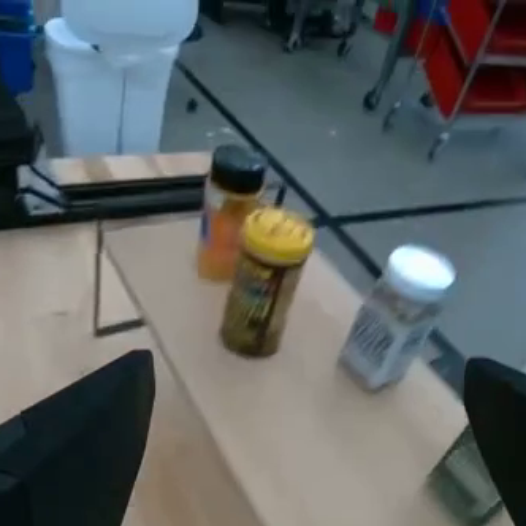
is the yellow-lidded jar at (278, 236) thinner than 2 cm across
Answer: No
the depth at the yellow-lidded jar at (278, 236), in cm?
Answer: Approximately 33.7 cm
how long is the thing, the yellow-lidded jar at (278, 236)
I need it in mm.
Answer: Approximately 112 mm
